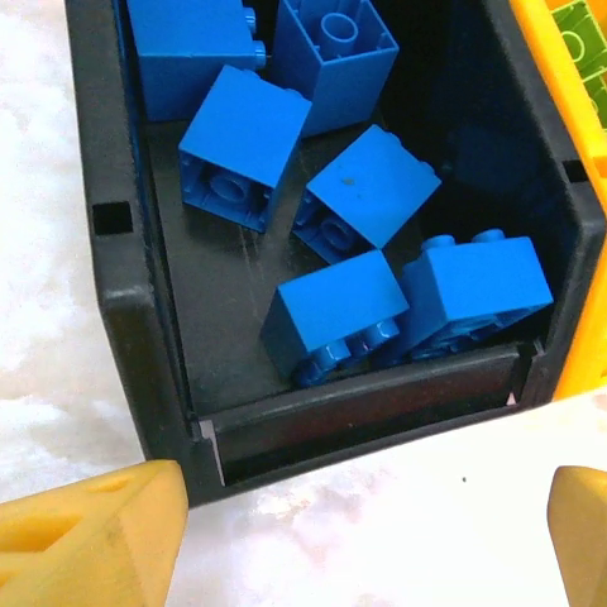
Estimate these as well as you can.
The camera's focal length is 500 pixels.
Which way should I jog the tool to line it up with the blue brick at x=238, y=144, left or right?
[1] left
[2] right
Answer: 1
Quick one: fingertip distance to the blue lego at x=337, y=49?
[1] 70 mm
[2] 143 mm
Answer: 2
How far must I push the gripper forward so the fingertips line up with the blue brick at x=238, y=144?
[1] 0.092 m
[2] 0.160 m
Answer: 1
